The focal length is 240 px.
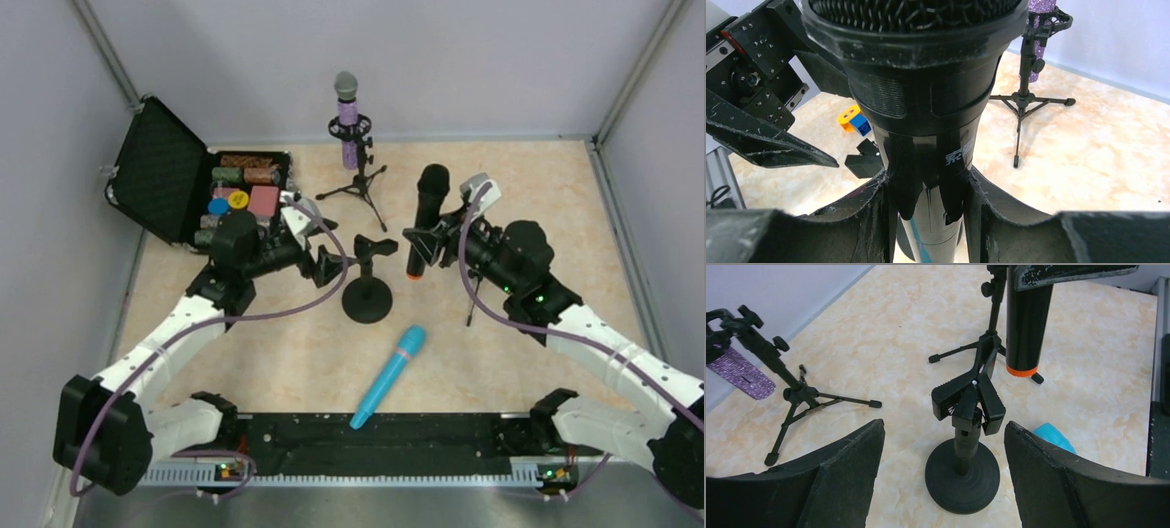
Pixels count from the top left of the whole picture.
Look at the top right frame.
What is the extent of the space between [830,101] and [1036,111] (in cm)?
53.4

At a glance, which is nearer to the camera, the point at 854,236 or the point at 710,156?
the point at 854,236

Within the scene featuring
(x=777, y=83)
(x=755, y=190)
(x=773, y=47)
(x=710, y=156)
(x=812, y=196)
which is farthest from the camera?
(x=710, y=156)

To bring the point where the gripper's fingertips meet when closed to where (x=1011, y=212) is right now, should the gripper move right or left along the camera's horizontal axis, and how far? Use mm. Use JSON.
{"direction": "right", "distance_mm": 26}

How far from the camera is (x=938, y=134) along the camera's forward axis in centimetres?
7.4

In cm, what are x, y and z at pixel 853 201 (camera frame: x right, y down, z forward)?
(-3.0, 2.4, 8.4)

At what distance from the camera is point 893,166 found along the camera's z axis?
91 millimetres

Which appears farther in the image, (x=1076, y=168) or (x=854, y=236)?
(x=1076, y=168)

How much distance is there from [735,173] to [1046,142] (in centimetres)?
70.6

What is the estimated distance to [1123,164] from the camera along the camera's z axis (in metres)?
0.387

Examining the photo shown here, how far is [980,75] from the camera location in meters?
0.065

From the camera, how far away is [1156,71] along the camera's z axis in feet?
1.491

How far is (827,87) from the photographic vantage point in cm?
26.2

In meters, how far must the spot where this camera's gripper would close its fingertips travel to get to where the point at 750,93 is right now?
0.187

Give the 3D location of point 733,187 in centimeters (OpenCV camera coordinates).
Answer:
(-46.6, 12.4, 53.1)

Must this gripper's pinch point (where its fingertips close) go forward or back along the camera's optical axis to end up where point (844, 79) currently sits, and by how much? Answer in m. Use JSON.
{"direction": "forward", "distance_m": 0.092}

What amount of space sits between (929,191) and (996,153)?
372mm

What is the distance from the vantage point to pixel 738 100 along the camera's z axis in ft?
0.676

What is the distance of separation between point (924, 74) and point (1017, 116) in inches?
17.68

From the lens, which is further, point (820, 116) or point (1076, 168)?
point (820, 116)

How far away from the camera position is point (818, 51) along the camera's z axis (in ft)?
0.748

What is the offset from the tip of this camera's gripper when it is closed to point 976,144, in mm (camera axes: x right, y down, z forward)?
(81, 2, 324)

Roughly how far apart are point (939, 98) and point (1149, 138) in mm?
503

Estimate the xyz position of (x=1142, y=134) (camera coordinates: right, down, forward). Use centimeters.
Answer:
(36.2, 0.2, 41.4)

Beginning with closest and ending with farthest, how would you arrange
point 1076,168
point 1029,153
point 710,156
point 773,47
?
point 773,47 → point 1076,168 → point 1029,153 → point 710,156

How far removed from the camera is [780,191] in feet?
1.640

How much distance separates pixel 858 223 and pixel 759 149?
19.9 centimetres
